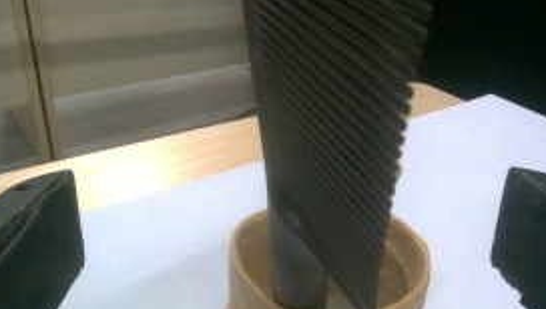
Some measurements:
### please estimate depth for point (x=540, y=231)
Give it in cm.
Around 8.1 centimetres

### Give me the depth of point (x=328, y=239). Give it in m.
Around 0.091 metres

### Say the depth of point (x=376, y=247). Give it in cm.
Around 7.6 centimetres

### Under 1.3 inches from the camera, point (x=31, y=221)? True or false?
False

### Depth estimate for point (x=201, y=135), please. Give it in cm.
Around 41.6 centimetres

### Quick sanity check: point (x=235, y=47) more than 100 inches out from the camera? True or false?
False

